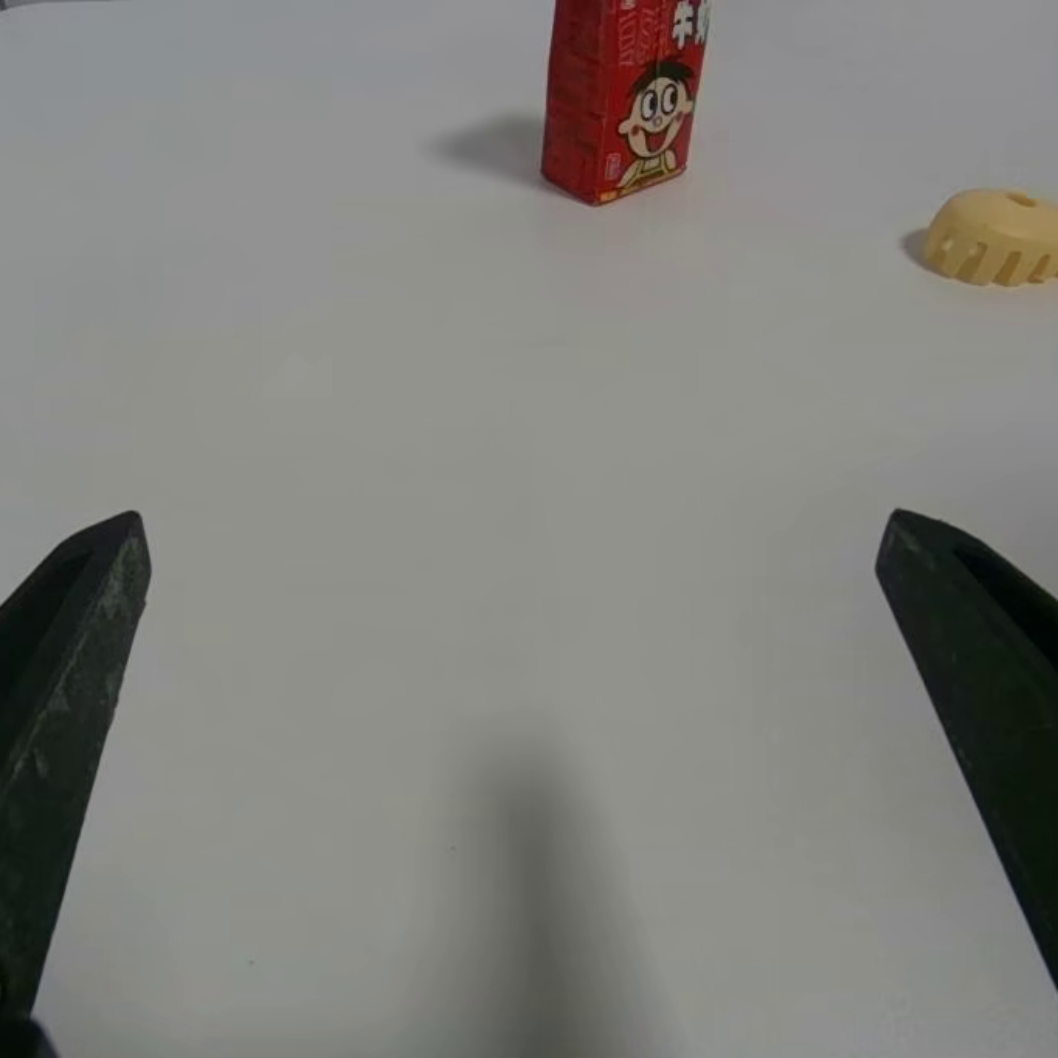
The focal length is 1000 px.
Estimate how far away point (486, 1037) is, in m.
0.167
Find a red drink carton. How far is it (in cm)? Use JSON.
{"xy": [627, 51], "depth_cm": 32.3}
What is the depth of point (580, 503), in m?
0.255
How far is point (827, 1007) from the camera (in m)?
0.169
